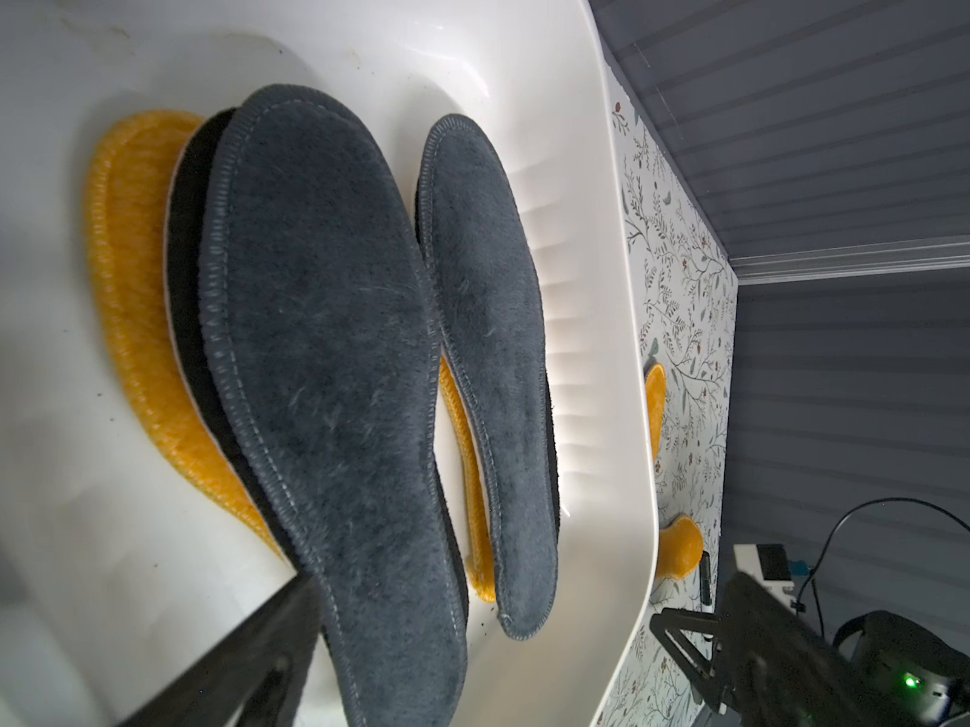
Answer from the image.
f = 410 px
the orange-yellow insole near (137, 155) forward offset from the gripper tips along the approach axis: 7.1 centimetres
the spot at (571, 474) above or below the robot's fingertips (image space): Above
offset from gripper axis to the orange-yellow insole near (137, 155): Left by 11.2 centimetres; up by 8.5 centimetres
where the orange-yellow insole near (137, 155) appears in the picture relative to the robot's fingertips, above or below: Above
